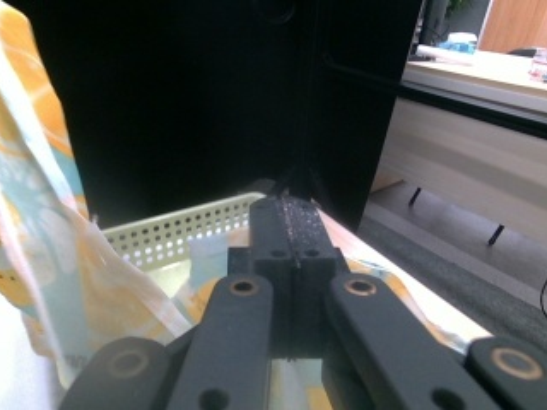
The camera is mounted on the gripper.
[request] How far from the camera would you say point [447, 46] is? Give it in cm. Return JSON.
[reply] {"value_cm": 171.7}
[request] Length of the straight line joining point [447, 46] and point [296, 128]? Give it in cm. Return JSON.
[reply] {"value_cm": 101.4}
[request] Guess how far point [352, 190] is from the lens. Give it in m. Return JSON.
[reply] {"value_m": 1.419}
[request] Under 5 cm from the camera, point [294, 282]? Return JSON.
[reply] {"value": false}
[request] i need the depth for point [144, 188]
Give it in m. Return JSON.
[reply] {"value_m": 0.963}
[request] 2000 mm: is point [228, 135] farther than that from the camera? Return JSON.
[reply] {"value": false}
